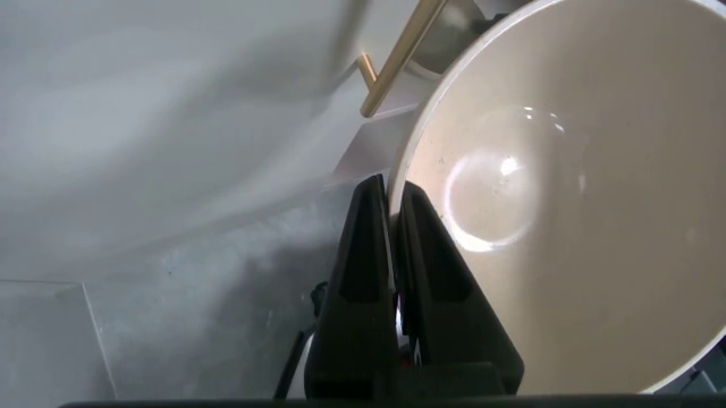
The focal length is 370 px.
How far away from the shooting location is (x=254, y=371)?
728 millimetres

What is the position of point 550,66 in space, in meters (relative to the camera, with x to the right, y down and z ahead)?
(0.074, -0.056, 0.144)

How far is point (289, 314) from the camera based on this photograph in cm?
76.3

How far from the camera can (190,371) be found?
68.7 centimetres

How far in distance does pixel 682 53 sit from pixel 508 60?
5.8cm

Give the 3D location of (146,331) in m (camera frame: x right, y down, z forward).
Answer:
(-0.393, 0.224, 0.669)

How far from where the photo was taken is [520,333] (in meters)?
0.168

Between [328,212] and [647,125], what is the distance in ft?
2.242

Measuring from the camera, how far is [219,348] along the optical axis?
70.9 centimetres

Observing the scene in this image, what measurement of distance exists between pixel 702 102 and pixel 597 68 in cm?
3.9

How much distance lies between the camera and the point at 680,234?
157 mm

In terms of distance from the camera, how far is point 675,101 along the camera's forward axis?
0.468ft

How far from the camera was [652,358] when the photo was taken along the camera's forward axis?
0.484ft

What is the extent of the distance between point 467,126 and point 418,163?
29 mm

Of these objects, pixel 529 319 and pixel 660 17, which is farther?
pixel 529 319

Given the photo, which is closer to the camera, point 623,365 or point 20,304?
point 623,365

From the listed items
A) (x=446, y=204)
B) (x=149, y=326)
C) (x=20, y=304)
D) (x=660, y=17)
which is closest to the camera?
(x=660, y=17)
